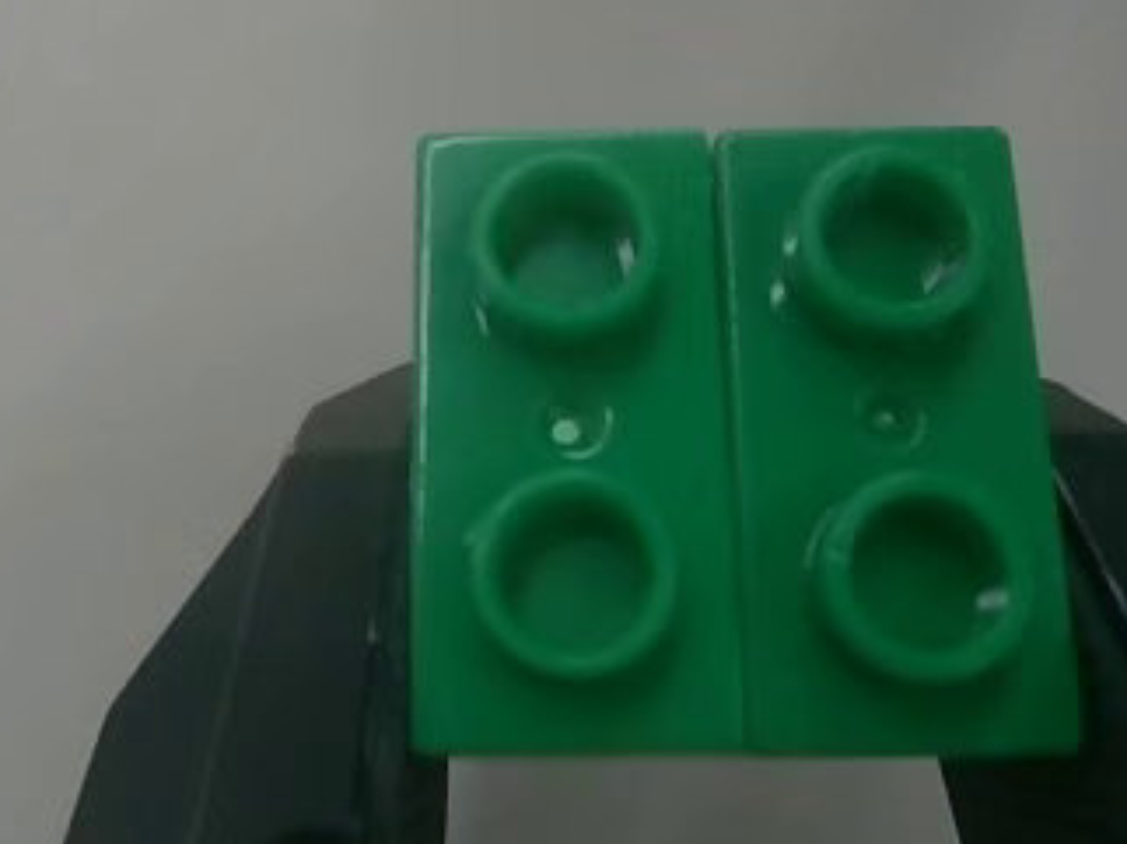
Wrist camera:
Question: Longest visible extent of the green cube located at <575, 628>? Measure in mm.
Answer: 32 mm

Question: Width across the green cube located at <575, 628>, please. Measure in mm.
Answer: 16 mm

Question: How far away does the green cube located at <575, 628> sit from the point where this was shot? Measure in mm.
Answer: 70 mm

